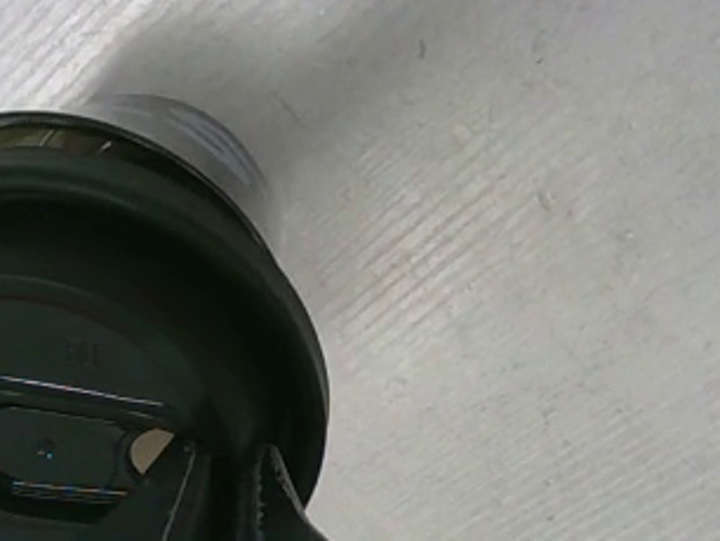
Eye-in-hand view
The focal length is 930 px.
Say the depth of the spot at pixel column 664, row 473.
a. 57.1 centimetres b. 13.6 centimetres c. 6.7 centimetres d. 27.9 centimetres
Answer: d
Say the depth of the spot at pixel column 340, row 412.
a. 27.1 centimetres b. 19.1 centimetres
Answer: a
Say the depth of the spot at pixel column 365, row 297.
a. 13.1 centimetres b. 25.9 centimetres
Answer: b
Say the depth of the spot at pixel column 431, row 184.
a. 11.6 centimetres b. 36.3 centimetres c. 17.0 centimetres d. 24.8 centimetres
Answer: d
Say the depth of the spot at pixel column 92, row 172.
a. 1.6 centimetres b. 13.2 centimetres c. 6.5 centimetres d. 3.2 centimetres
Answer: b
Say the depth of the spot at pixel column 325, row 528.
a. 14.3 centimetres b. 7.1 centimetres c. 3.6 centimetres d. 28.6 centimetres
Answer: d
